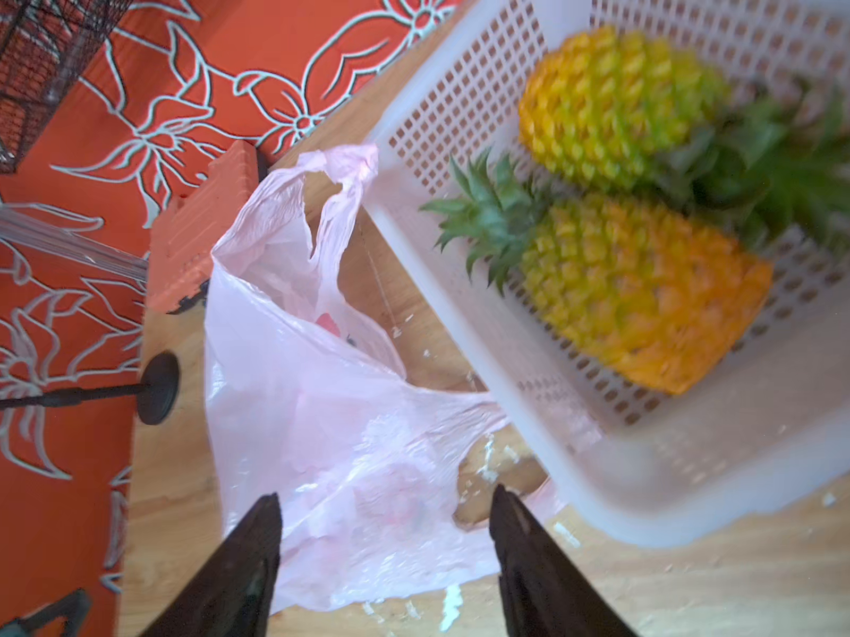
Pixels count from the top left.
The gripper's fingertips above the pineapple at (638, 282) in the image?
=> No.
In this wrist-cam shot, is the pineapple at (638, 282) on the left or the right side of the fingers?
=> My answer: right.
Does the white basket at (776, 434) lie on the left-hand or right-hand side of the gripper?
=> I'd say right.
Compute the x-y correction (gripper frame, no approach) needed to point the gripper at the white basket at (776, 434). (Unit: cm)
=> Move the gripper 18.3 cm to the right and 3.7 cm down.
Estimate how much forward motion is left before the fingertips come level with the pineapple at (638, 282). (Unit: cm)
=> The pineapple at (638, 282): 12.3 cm.
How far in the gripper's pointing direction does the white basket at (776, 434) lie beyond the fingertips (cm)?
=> Roughly 6.5 cm.
